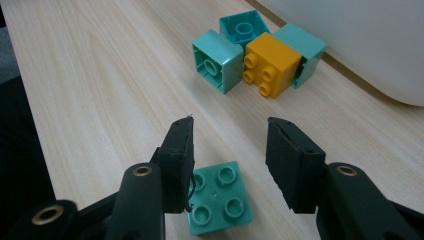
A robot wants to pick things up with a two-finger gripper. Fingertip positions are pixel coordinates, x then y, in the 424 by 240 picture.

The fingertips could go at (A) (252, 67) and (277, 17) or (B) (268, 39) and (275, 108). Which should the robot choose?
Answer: B

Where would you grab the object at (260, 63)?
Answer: [[246, 39], [266, 124]]

